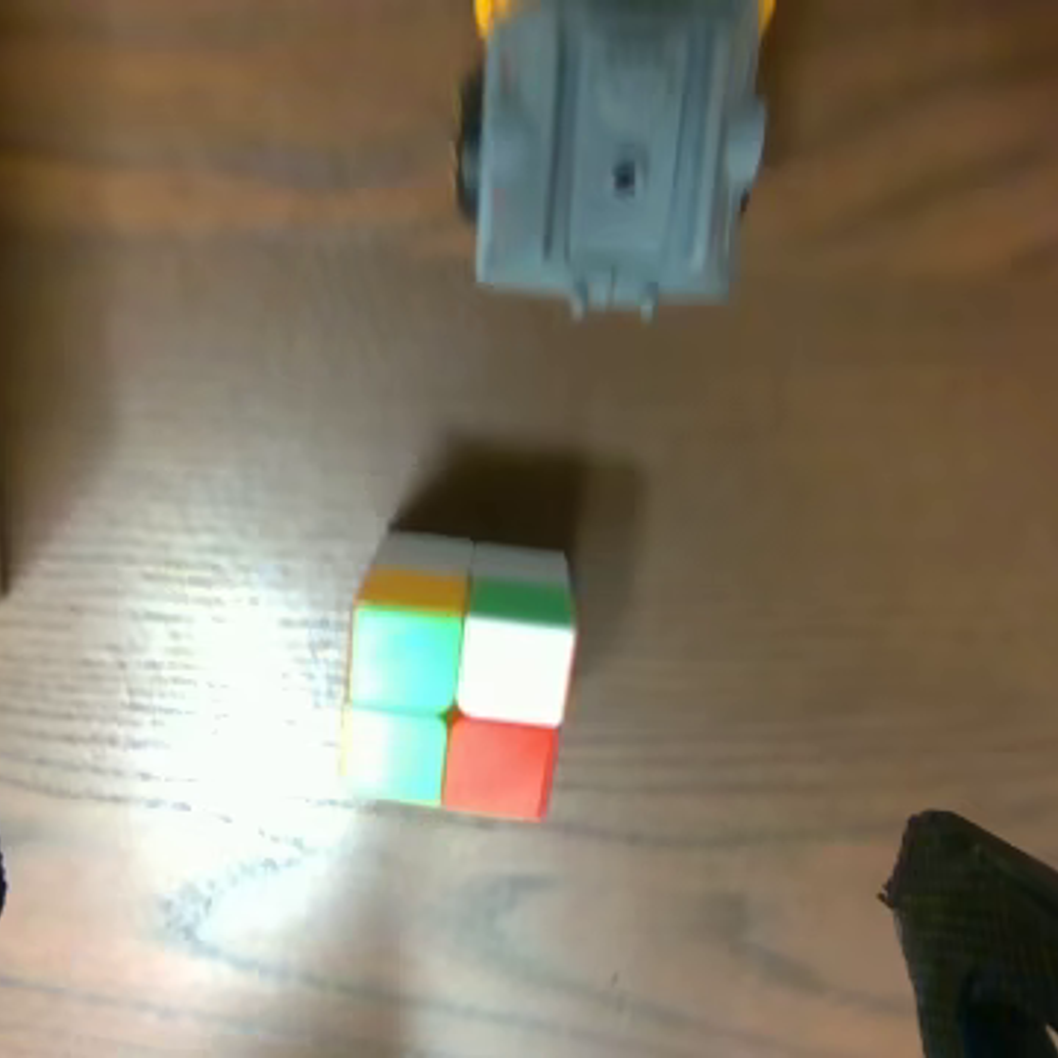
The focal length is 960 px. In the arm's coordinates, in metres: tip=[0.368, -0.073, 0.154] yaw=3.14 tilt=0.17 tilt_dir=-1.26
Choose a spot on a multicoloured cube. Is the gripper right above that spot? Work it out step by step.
Multicoloured cube: pixel (462, 636)
Spot straight below the gripper: (475, 495)
Offset right in the picture ≈ -0.001 m
Offset up in the picture ≈ -0.021 m
Picture right, in the arm's axes = (cos(yaw), sin(yaw)) = (cos(3.14), sin(3.14)) = (-1.000, 0.002)
Picture up, in the arm's axes = (-sin(yaw), cos(yaw)) = (-0.002, -1.000)
Move = offset right × picture right + offset up × picture up = -0.001 × (-1.000, 0.002) + (-0.021) × (-0.002, -1.000) = (0.001, 0.021) m
New position = tip + move = (0.368, -0.073) + (0.001, 0.021) = (0.369, -0.052) m
Length of the move = √(0.001² + 0.021²) = 0.021 m
Lined up (within 0.02 m)? 0.021 ≥ 0.02, so no
